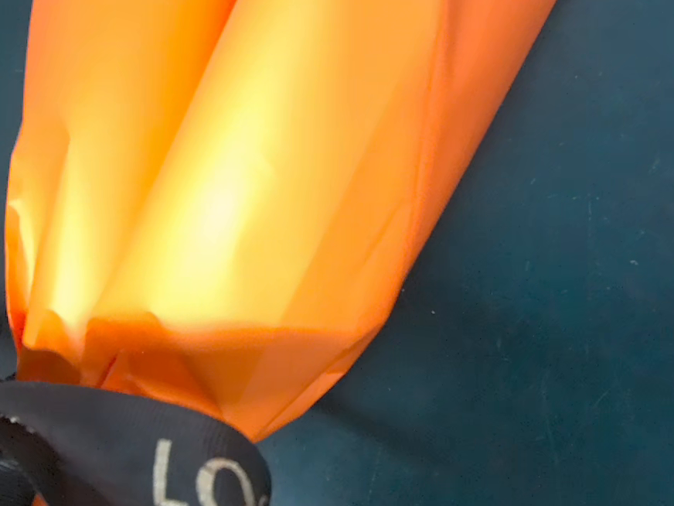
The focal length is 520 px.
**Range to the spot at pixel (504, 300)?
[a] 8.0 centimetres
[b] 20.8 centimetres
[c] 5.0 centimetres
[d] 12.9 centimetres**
[b] 20.8 centimetres

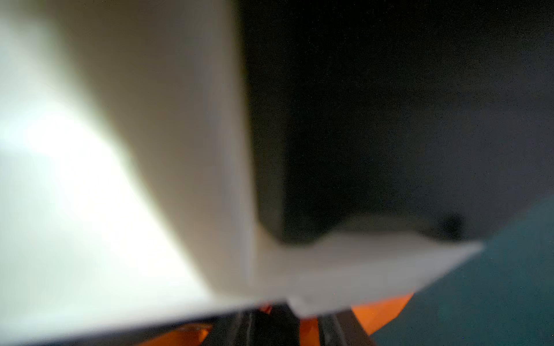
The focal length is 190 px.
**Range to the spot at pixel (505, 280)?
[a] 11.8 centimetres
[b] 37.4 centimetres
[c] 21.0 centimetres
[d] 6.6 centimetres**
[c] 21.0 centimetres

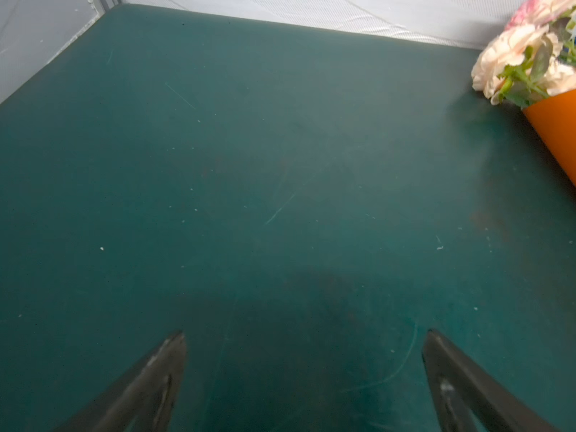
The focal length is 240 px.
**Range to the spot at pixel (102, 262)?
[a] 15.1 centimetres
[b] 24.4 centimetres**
[a] 15.1 centimetres

